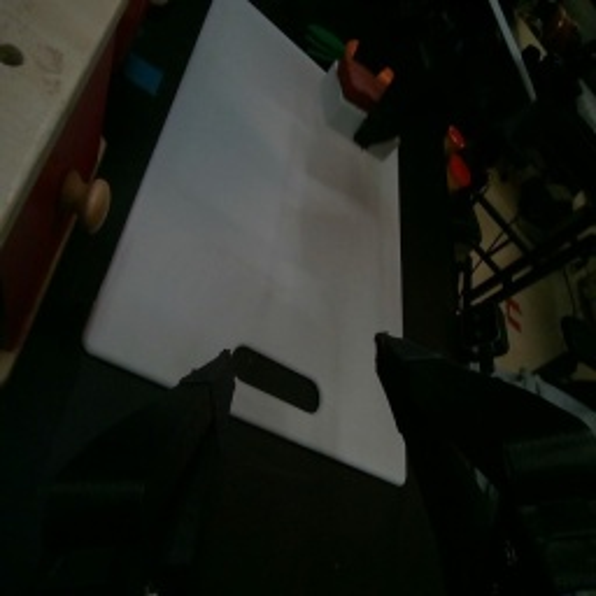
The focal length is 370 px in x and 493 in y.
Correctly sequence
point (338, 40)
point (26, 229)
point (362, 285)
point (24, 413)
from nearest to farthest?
point (26, 229) → point (24, 413) → point (362, 285) → point (338, 40)

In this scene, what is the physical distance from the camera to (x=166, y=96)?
0.31m

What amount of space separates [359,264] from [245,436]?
0.19 metres

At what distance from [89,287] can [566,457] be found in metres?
0.24

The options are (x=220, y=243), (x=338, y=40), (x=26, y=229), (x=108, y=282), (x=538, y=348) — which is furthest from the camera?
(x=538, y=348)

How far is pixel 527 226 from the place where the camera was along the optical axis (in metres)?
2.51

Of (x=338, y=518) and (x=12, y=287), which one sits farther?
(x=338, y=518)

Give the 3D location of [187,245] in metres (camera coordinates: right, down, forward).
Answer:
(-0.084, -0.031, 0.273)

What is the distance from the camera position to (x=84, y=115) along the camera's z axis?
0.18 m

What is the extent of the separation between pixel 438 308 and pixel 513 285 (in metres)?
1.24

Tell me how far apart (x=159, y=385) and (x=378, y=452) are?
7.24 inches

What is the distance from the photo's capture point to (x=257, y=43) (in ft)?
1.31

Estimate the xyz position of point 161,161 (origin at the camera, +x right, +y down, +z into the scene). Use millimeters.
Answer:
(-107, -82, 285)

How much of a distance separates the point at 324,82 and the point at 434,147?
0.21 meters

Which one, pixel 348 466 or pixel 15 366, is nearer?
pixel 15 366

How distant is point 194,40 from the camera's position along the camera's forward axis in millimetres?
351

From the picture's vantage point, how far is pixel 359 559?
27.1 cm

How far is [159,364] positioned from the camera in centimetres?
23.5

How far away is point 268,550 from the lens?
23.7 cm

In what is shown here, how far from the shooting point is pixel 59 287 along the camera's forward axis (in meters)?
0.22

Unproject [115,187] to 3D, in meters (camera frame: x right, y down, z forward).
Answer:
(-0.132, -0.061, 0.260)

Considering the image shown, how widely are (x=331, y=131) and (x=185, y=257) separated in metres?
0.23

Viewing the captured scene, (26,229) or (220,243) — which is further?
(220,243)
